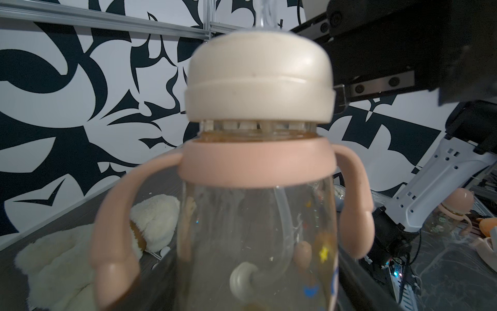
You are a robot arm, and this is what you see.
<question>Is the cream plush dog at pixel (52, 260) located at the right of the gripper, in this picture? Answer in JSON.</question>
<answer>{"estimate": false}</answer>
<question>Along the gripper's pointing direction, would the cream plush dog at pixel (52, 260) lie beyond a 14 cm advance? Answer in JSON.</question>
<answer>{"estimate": false}</answer>
